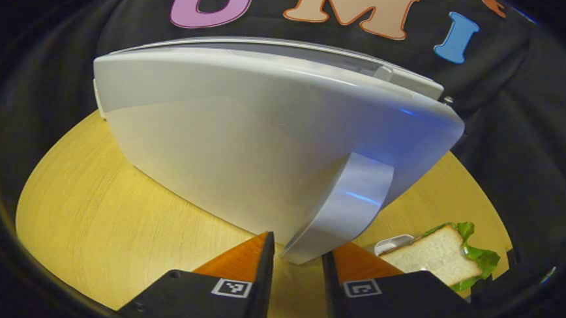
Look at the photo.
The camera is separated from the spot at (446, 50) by 16.1 in.
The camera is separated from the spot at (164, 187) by 11.1 in.
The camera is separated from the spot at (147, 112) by 5.9 in.
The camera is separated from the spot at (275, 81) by 3.4 in.
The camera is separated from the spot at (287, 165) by 4.8 in.
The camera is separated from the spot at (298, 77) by 3.2 in.
